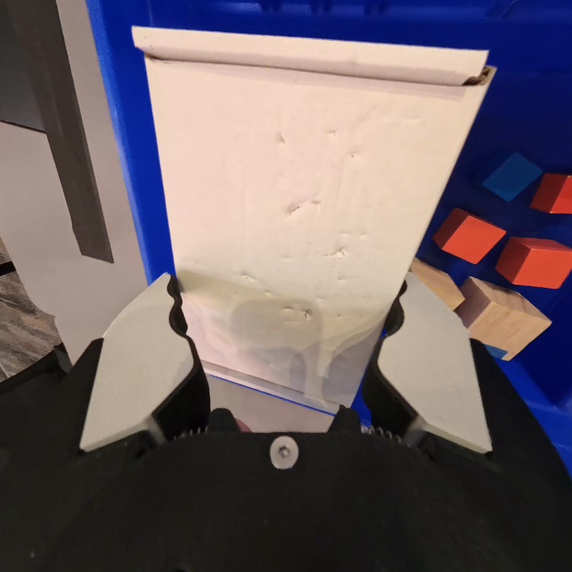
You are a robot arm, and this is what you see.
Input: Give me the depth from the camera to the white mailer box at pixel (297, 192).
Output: 9 centimetres.
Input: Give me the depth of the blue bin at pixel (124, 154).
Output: 11 centimetres.
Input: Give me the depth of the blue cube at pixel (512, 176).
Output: 14 centimetres.
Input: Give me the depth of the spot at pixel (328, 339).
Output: 12 centimetres.
